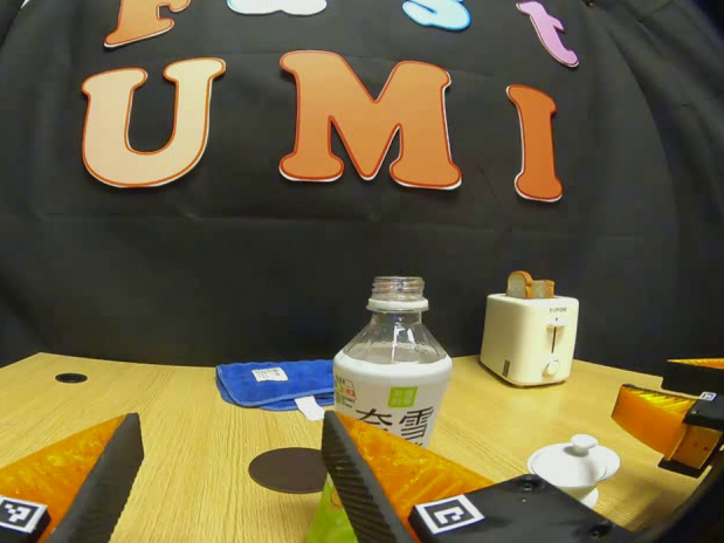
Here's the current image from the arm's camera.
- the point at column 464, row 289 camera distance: 862 mm
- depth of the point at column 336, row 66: 765 mm
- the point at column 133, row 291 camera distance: 664 mm
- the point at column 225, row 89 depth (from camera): 708 mm
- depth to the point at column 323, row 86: 754 mm
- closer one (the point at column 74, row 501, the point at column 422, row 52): the point at column 74, row 501
